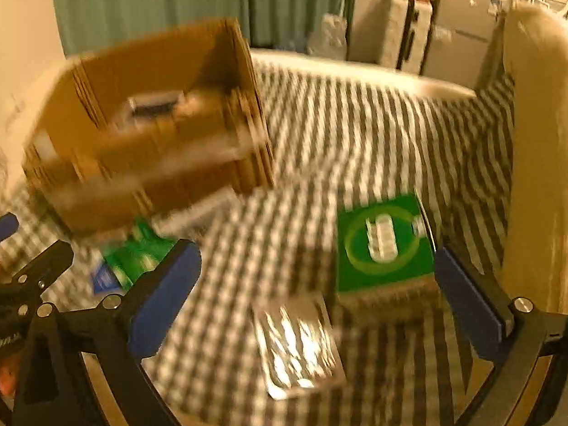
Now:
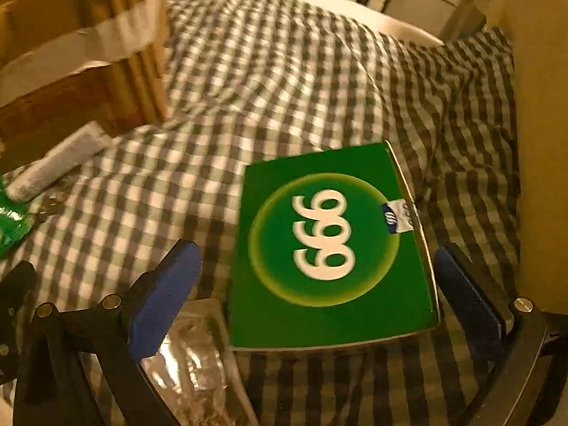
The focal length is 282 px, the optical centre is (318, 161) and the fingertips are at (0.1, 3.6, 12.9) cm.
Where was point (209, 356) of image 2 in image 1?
[315, 328]
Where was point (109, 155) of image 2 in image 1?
[236, 210]
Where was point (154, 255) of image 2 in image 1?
[276, 272]
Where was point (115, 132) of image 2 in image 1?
[239, 195]
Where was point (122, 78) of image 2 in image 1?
[249, 160]
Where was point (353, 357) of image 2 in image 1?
[407, 326]
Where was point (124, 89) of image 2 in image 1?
[250, 167]
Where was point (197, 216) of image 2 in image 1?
[305, 246]
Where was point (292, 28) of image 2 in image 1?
[350, 106]
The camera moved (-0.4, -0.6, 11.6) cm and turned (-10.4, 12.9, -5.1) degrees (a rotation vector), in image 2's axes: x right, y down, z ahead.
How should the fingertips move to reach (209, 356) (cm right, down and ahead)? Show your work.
Match in image 1: (315, 328)
Lens distortion: too large to triangulate
Estimated depth ≈ 12.4 cm
Right of the camera ≈ -6.3 cm
Down from the camera ≈ 11.2 cm
Offset = (right, down, depth) - fingertips = (-6.3, 11.2, 12.4) - (0.1, 3.6, 12.9) = (-6.4, 7.6, -0.5) cm
Would the fingertips close on that exact spot? no
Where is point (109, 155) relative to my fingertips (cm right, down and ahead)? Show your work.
Match in image 1: (236, 210)
Lens distortion: too large to triangulate
Estimated depth ≈ 17.4 cm
Right of the camera ≈ -16.3 cm
Down from the camera ≈ -0.4 cm
Offset = (right, down, depth) - fingertips = (-16.3, -0.4, 17.4) - (0.1, 3.6, 12.9) = (-16.4, -4.0, 4.5) cm
Would the fingertips close on that exact spot? no
